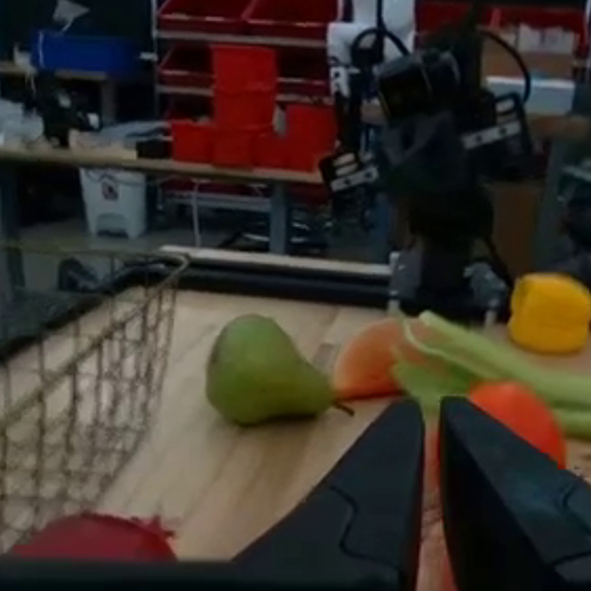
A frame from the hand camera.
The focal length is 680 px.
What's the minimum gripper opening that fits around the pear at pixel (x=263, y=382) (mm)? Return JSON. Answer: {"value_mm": 71}
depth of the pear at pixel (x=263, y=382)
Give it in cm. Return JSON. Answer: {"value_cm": 47.3}
